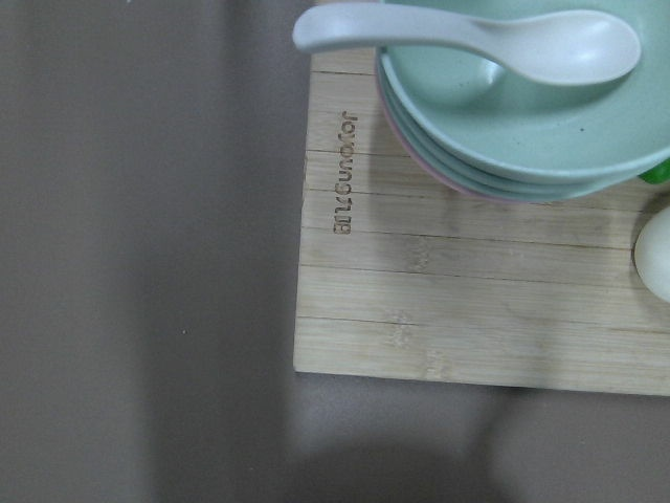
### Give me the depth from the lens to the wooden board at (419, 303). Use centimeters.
28.5

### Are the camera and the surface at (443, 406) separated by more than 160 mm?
Yes.

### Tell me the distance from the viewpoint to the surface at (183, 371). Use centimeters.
30.2

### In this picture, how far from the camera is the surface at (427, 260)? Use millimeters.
283

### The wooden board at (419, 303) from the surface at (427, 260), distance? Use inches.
1.0

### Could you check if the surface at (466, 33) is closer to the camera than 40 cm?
Yes.

